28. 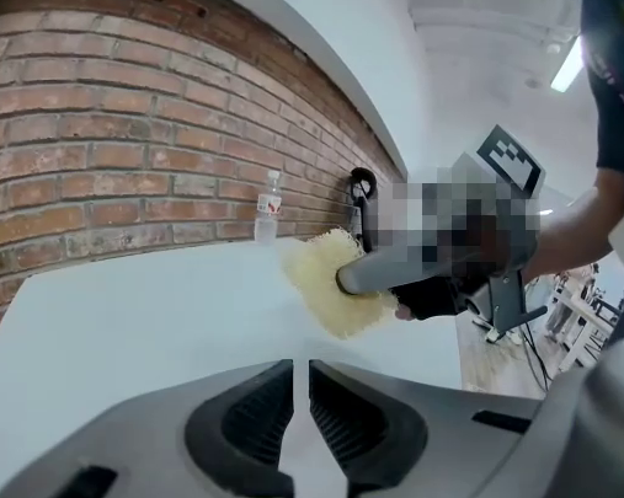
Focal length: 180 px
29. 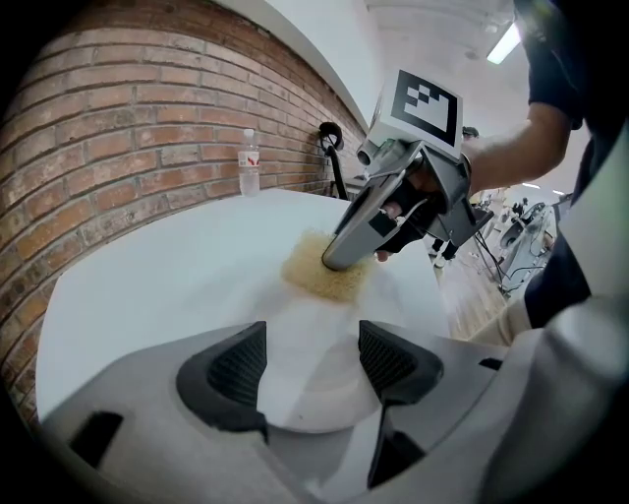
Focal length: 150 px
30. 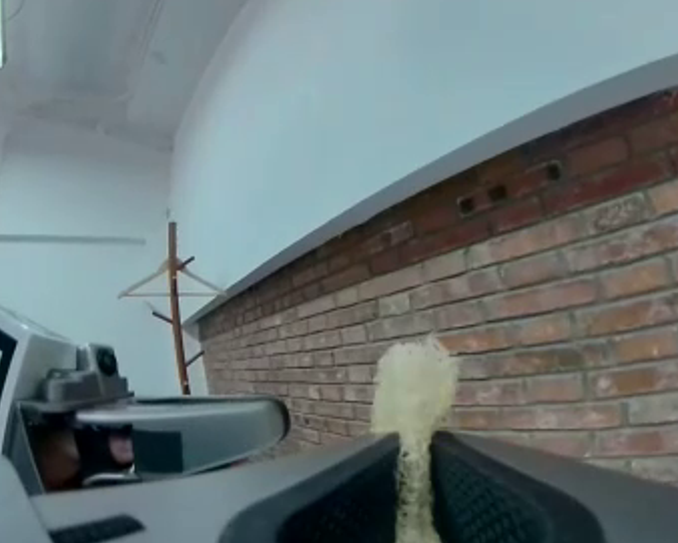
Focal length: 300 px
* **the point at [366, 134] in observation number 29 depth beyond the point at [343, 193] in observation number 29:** 99.0 cm.
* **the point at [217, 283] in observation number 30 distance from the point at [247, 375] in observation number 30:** 50.3 cm.
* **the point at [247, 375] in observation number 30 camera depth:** 156.3 cm.
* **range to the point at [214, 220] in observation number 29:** 29.8 cm.
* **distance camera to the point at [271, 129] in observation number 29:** 52.0 cm.
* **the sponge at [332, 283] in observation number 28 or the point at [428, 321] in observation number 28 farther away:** The point at [428, 321] in observation number 28.
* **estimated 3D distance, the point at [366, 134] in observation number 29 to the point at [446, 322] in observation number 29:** 267.9 cm.
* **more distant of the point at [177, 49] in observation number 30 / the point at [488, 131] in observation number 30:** The point at [177, 49] in observation number 30.
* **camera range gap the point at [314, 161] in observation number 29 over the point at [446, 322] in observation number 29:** 78.7 cm.
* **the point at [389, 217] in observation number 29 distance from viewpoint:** 10.8 cm.
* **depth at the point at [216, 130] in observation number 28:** 40.8 cm.
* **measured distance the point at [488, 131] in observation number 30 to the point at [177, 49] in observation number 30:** 243.0 cm.
